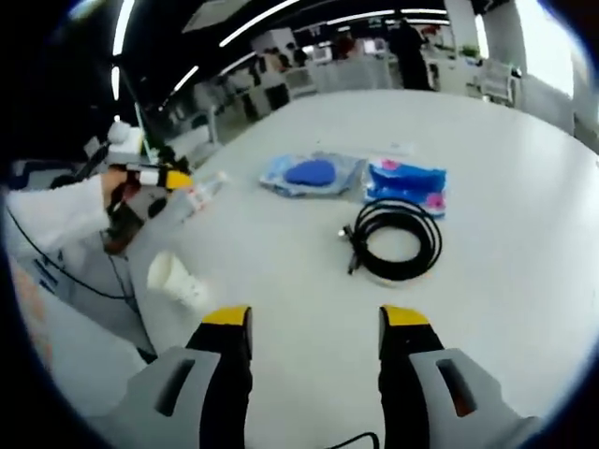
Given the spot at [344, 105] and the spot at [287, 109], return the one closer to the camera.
the spot at [344, 105]
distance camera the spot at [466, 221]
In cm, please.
21.6 cm
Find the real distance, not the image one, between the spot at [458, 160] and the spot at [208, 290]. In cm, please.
50.6 cm
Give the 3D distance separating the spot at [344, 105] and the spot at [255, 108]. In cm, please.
364.4 cm
